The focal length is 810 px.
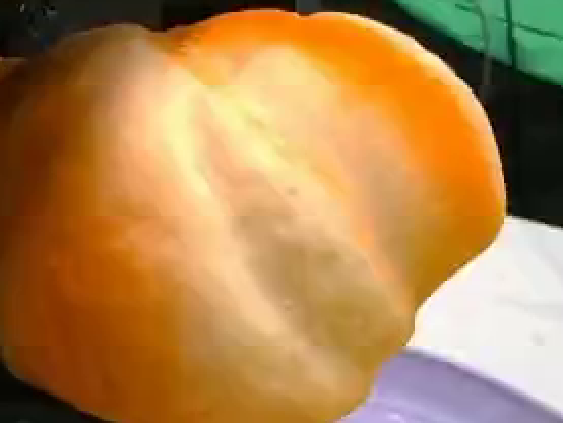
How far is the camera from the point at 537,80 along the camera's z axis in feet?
2.295

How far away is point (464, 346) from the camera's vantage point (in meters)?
0.386

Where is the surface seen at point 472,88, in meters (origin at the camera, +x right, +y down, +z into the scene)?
(0.161, -0.106, 0.696)

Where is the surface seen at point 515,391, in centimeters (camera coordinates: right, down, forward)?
(8.5, 6.6, 30.9)

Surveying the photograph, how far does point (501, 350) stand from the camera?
0.394m

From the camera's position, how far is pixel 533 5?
2.731 feet

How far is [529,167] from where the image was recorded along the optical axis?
2.389 ft

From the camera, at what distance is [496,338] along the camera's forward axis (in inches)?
15.84

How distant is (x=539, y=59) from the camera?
69.6cm

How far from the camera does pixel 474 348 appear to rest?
388 mm

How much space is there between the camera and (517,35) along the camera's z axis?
0.699 meters
